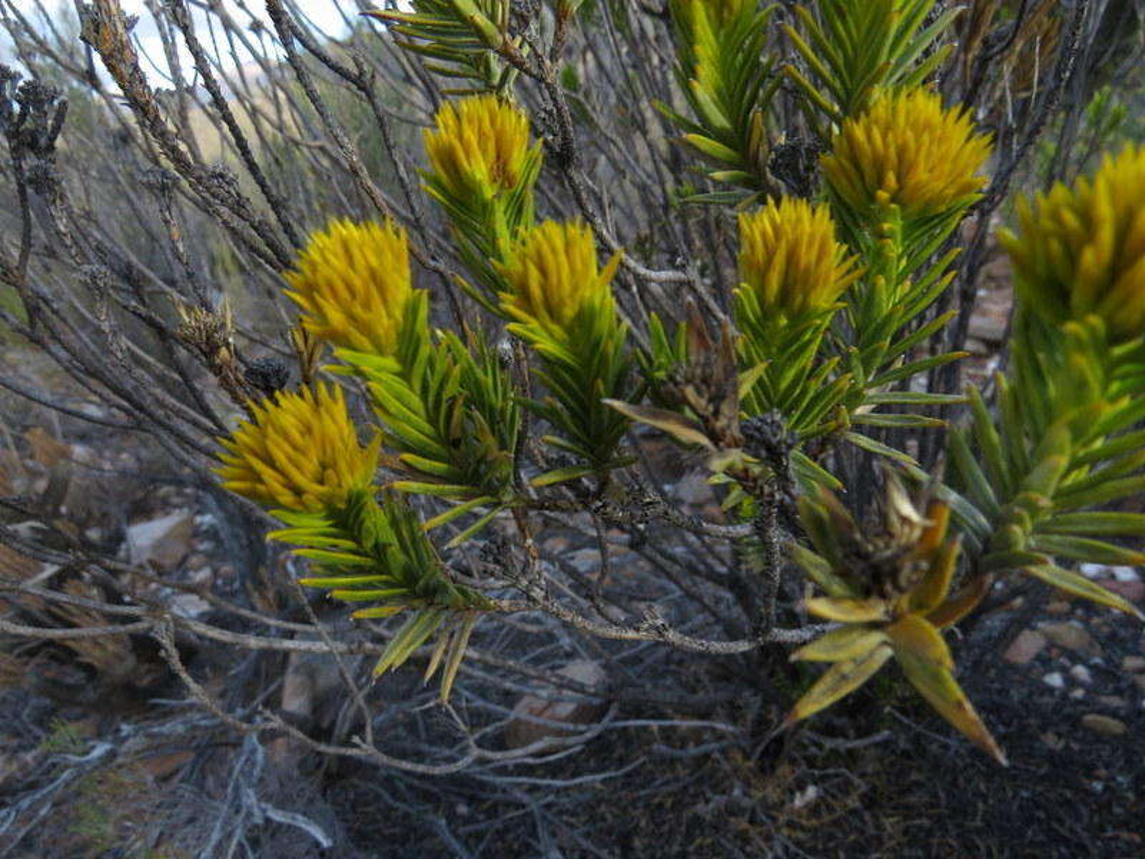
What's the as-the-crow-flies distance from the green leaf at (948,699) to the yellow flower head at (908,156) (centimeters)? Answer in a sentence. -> The distance of the green leaf at (948,699) from the yellow flower head at (908,156) is about 10.7 cm.
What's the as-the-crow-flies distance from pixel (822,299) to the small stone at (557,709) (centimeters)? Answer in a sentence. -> The distance of pixel (822,299) from the small stone at (557,709) is about 49.3 cm.
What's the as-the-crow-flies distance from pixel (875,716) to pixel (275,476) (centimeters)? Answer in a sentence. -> The distance of pixel (875,716) from pixel (275,476) is about 43.4 cm.
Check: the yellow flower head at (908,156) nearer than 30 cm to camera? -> Yes
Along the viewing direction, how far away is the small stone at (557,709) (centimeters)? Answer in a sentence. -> The camera sees the small stone at (557,709) at a depth of 61.7 cm.
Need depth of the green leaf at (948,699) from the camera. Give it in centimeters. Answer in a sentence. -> The estimated depth of the green leaf at (948,699) from the camera is 14.5 cm.
